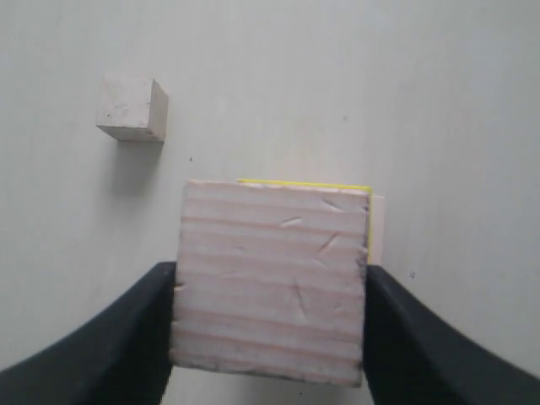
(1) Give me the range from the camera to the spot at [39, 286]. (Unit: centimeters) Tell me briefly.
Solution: From the viewpoint of this photo, the spot at [39, 286] is 32.5 cm away.
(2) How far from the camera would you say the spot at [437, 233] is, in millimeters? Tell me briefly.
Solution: Looking through the camera, the spot at [437, 233] is about 311 mm away.
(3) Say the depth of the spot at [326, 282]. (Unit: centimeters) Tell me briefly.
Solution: The spot at [326, 282] has a depth from the camera of 9.9 cm.
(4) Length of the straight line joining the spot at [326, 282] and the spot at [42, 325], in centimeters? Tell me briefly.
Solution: The estimated distance from the spot at [42, 325] to the spot at [326, 282] is 30.0 cm.
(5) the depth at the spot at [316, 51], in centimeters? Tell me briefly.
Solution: The depth of the spot at [316, 51] is 34.1 cm.
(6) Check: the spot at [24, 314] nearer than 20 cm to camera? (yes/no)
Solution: no
